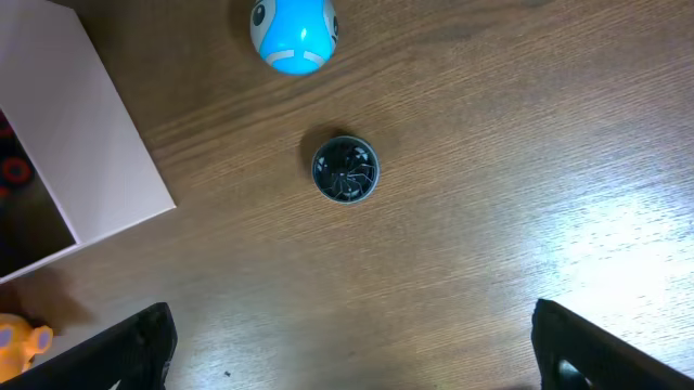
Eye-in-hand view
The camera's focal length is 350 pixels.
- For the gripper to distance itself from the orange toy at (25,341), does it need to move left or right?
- right
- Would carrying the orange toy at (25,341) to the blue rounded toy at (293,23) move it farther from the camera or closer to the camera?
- closer
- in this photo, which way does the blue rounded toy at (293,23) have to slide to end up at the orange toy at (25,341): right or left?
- left
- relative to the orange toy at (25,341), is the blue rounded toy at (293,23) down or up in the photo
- up
